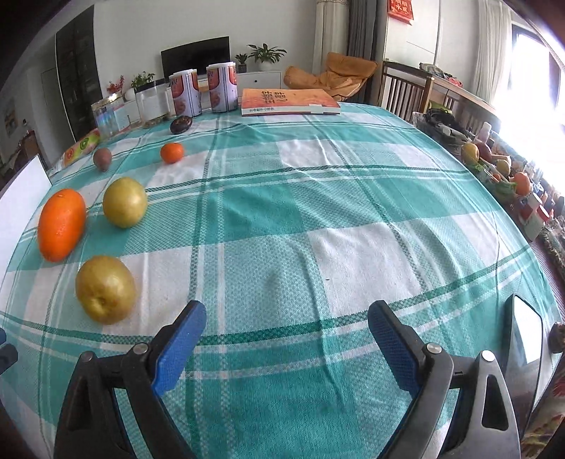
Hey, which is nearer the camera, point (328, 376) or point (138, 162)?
point (328, 376)
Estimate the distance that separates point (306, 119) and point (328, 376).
0.407 m
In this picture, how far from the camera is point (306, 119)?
0.366 m
